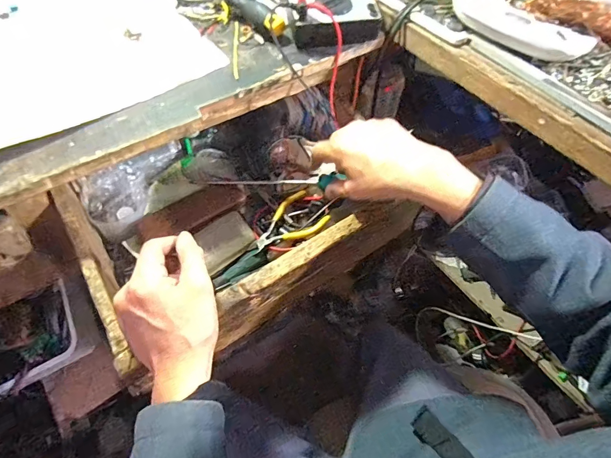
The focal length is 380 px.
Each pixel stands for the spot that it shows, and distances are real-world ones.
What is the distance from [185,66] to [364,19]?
0.223 metres

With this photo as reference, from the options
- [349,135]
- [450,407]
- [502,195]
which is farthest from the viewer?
[450,407]

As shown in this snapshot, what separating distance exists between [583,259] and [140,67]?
1.647 feet

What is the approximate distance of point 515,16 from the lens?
44.3 cm

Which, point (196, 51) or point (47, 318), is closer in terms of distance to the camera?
point (196, 51)

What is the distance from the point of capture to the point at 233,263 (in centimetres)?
49.4

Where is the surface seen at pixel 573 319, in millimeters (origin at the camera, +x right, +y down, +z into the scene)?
(236, 78, 352)

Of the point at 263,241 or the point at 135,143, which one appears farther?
the point at 263,241

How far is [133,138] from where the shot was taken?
1.240 ft

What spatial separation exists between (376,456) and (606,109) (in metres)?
0.476

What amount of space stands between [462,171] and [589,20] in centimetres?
24.1

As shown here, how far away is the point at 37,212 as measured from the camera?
1.419 feet

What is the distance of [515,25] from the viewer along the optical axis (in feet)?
1.449

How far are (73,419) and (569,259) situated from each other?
3.177 feet

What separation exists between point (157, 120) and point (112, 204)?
15.9 cm

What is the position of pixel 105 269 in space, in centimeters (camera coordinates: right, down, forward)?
(-23.5, 4.6, 44.3)

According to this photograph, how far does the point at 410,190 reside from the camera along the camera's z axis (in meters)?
0.367

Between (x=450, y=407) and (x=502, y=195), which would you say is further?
(x=450, y=407)

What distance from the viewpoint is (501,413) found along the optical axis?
49.3cm

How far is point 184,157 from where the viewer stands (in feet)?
1.801

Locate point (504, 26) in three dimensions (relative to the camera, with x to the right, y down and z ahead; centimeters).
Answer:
(23.6, -24.2, 44.6)

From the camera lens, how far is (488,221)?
35.5cm

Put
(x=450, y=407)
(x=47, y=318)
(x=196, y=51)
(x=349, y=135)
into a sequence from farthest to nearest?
(x=47, y=318)
(x=450, y=407)
(x=196, y=51)
(x=349, y=135)
